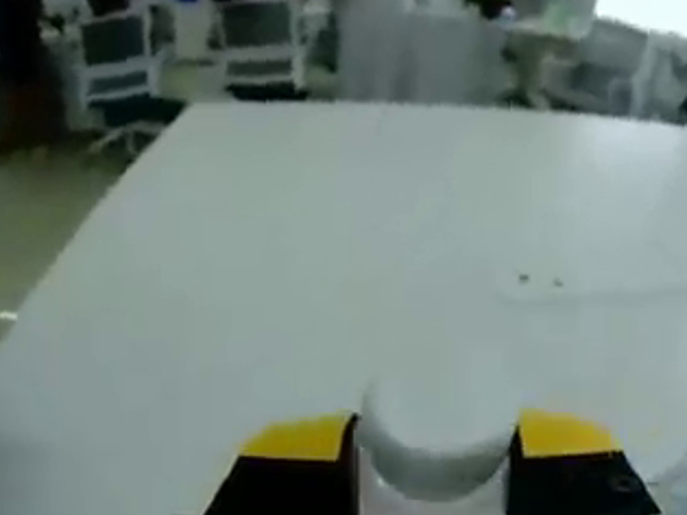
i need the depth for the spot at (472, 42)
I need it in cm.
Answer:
112.4 centimetres.
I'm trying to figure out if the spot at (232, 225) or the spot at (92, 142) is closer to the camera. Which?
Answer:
The spot at (232, 225).
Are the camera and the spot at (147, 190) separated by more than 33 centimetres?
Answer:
Yes.
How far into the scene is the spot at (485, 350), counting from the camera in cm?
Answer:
33.9 centimetres.
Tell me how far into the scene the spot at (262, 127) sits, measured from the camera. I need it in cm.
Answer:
75.4 centimetres.
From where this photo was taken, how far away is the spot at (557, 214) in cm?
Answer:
51.3 centimetres.
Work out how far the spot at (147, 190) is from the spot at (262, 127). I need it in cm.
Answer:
26.2 centimetres.
